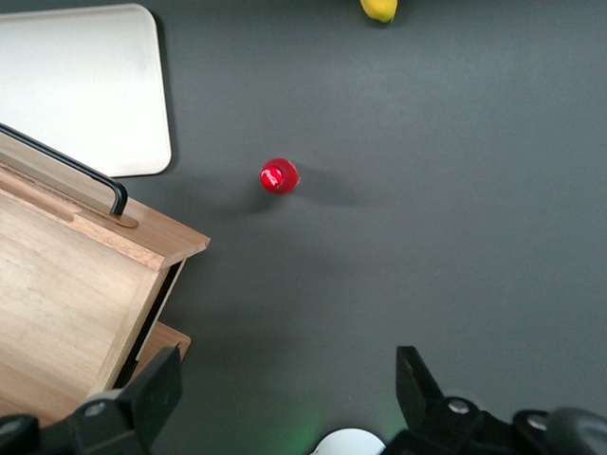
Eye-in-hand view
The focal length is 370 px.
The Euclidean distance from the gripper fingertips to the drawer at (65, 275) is 14.1 inches.
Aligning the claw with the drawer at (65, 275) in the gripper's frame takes 10.3 inches left and 1.2 inches down.
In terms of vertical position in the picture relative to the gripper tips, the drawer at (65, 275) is further up.
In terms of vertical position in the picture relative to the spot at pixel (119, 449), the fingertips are further up.
